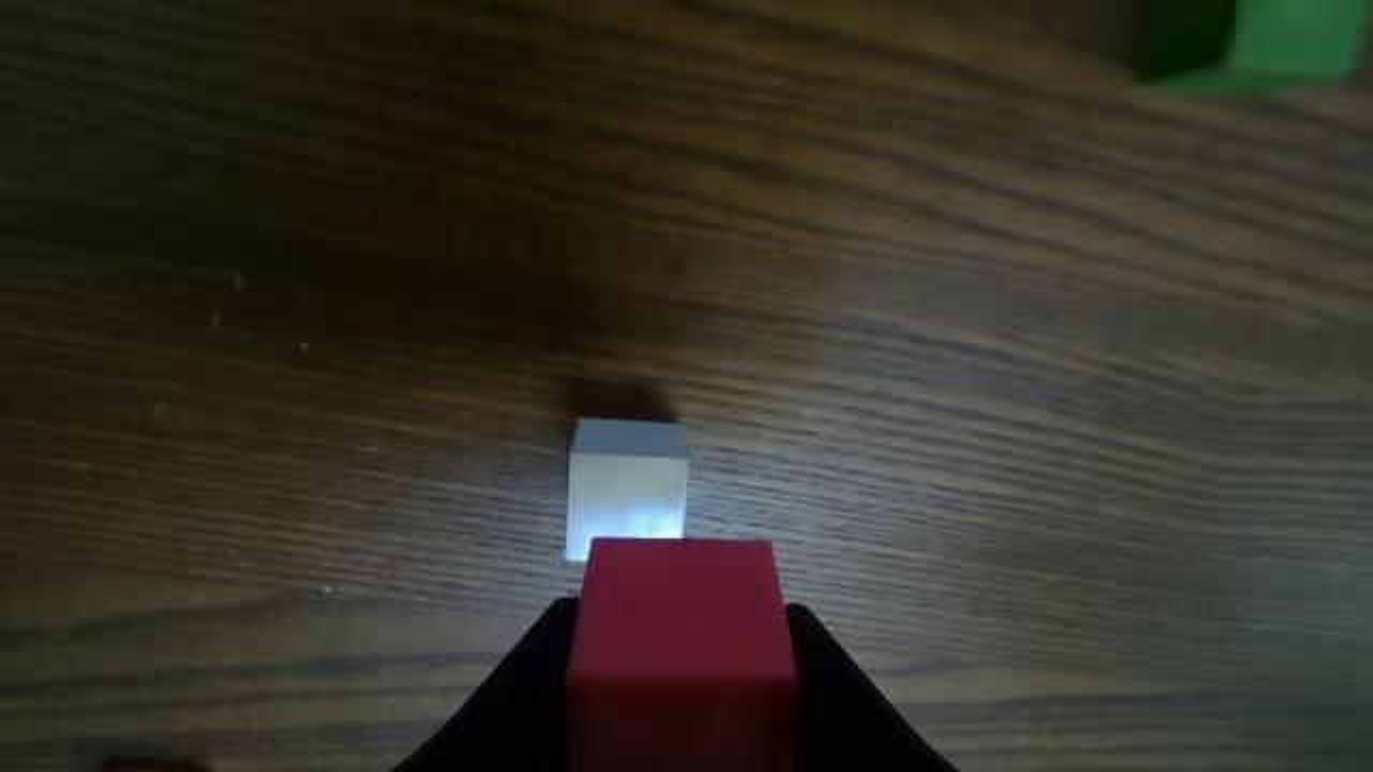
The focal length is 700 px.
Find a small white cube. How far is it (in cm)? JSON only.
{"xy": [627, 492], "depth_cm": 15.1}
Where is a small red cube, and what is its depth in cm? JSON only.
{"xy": [681, 612], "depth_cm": 8.4}
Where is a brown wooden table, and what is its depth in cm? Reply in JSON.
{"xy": [260, 258], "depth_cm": 15.9}
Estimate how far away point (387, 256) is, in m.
0.161
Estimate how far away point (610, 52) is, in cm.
15.4
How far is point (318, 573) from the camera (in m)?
0.179
